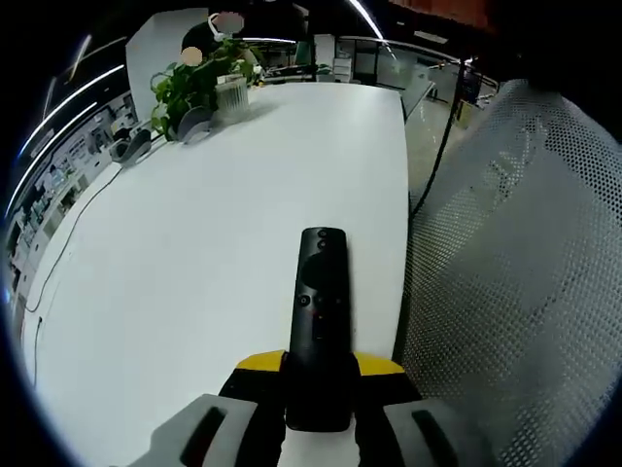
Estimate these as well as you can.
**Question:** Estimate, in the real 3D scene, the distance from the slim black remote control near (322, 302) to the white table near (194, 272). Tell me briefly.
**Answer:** roughly 4.8 inches

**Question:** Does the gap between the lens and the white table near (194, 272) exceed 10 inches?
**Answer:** no

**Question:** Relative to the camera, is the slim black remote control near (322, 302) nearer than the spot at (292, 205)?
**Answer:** yes

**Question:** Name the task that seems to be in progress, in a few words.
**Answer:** Gripping a remote control

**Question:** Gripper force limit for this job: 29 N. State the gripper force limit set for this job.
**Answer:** 29 N

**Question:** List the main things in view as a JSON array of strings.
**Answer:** ["black remote control", "white table", "green leafy plant", "grey mesh surface", "black cable", "gripper fingers", "ceiling lights"]

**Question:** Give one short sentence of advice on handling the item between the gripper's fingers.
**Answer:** Hold it gently by its sides so that no buttons get pressed.

